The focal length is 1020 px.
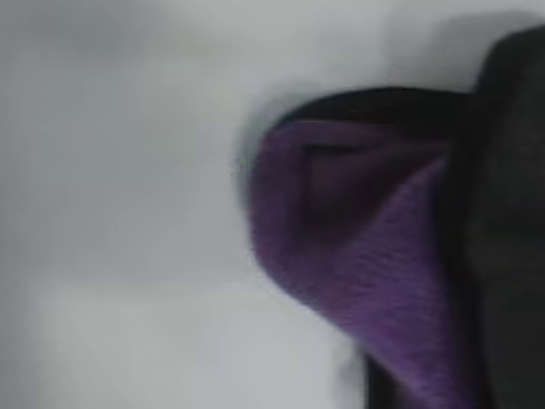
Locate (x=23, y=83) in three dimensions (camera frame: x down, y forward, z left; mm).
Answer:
(-29, 249, 59)

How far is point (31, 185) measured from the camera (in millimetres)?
253

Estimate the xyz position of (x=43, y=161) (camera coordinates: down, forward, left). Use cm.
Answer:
(-1.0, 25.1, 5.5)

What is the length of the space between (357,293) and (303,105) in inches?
1.77

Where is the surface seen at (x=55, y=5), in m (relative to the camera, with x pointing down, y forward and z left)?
(-0.046, 0.244, 0.051)

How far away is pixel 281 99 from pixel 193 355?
2.60 inches

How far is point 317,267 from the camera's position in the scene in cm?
21.2

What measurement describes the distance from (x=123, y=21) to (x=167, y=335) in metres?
0.075

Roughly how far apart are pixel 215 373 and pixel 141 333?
21mm

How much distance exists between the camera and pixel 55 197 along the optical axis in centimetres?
25.1

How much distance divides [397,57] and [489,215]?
1.93 inches

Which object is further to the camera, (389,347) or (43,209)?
(43,209)

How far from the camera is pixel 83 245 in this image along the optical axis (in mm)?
252

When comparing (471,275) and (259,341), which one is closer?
(471,275)

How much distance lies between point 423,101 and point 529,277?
2.01 inches

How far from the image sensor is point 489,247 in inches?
7.55

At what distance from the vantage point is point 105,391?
0.839ft

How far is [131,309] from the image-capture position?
25.1 centimetres

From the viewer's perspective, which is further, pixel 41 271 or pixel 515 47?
pixel 41 271

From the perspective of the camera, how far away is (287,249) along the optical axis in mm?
215

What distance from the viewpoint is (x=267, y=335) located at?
24.4cm
